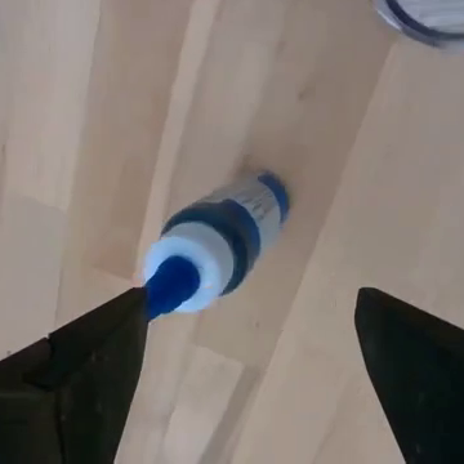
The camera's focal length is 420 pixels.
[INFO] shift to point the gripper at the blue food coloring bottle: 0.4in to the left and 0.3in up.
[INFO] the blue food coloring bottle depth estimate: 5.4in.
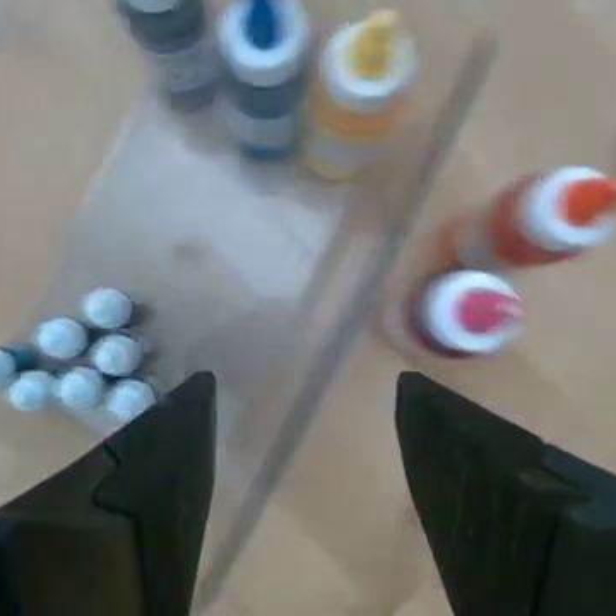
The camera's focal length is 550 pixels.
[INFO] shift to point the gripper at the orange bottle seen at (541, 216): 3.3in to the right and 0.7in up.
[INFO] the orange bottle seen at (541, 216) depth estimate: 7.3in.
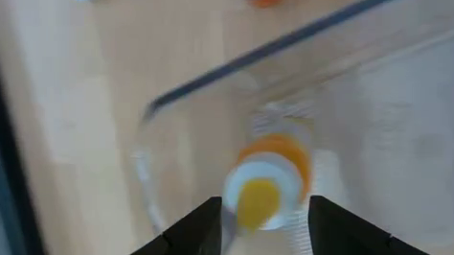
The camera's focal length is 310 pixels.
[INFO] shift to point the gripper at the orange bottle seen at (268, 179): 0.0in to the left and 0.4in up.
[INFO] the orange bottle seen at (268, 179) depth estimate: 4.3in.
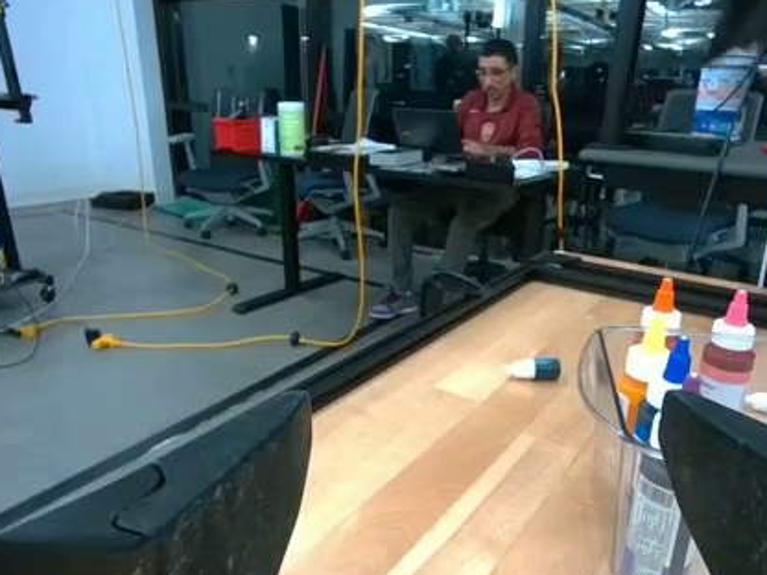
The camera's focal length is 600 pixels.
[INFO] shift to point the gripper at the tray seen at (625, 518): 3.4in to the right and 5.7in down.
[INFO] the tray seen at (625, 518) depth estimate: 11.9in.
